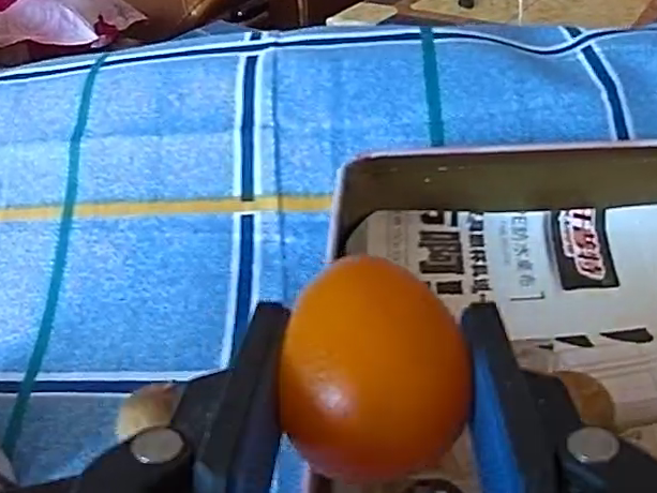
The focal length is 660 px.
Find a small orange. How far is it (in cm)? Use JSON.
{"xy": [372, 354], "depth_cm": 9.6}
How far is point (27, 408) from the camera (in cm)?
19.3
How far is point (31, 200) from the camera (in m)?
0.256
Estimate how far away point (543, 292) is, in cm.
22.8
